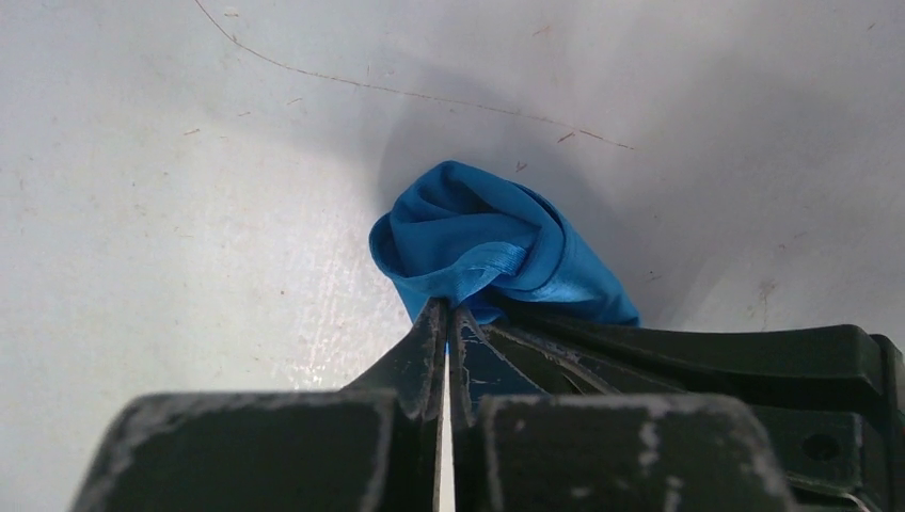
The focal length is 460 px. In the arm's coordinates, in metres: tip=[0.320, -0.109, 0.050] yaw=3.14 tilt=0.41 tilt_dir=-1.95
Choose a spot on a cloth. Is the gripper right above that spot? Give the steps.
Cloth: pixel (473, 240)
Spot straight below the gripper: (435, 253)
Offset right in the image ≈ 0.008 m
Offset up in the image ≈ 0.022 m
Image right, in the arm's axes = (cos(yaw), sin(yaw)) = (cos(3.14), sin(3.14)) = (-1.000, 0.002)
Image up, in the arm's axes = (-sin(yaw), cos(yaw)) = (-0.002, -1.000)
Move = offset right × image right + offset up × image up = 0.008 × (-1.000, 0.002) + 0.022 × (-0.002, -1.000) = (-0.008, -0.022) m
New position = tip + move = (0.320, -0.109) + (-0.008, -0.022) = (0.312, -0.131) m
Length of the move = √((-0.008)² + (-0.022)²) = 0.023 m
Lined up (within 0.02 m)? 0.023 ≥ 0.02, so no
